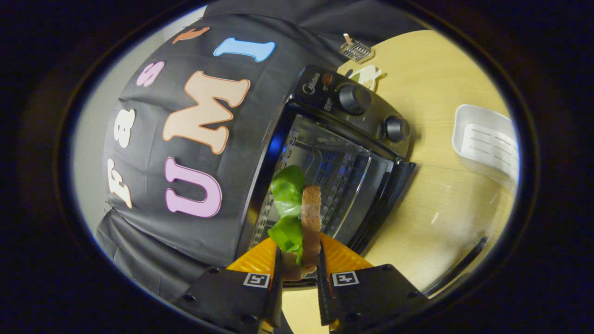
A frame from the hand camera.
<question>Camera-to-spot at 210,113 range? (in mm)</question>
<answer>I'd say 479 millimetres.</answer>
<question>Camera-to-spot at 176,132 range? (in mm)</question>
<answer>I'd say 448 millimetres.</answer>
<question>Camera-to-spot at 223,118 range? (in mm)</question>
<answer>I'd say 504 millimetres.</answer>
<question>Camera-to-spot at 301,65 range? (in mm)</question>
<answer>I'd say 518 millimetres.</answer>
